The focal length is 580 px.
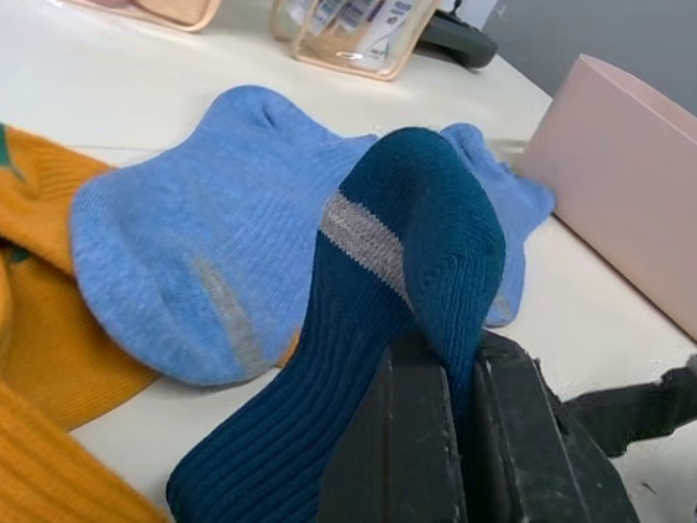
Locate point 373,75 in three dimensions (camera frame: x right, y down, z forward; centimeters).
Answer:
(2.1, -15.0, 47.4)

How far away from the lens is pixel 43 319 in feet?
0.501

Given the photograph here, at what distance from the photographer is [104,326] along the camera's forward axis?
0.150 metres

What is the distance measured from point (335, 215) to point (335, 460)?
0.184 ft

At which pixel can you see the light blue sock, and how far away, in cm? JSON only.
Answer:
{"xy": [205, 253], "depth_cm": 19.9}

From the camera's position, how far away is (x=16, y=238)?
160 mm

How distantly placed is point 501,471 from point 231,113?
0.271m

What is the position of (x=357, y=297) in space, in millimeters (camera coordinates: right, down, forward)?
(2, 7, 106)

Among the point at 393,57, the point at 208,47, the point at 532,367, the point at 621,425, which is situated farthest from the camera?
the point at 393,57

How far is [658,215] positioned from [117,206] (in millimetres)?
328

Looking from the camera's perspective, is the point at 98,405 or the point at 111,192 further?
the point at 111,192

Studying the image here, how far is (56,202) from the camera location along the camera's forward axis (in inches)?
7.41

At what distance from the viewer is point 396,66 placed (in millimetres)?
485

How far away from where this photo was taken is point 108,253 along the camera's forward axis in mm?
165

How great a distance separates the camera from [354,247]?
0.348 feet

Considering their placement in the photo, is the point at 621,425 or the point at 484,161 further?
the point at 484,161

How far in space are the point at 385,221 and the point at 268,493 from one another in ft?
0.188

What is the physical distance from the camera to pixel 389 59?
476 millimetres
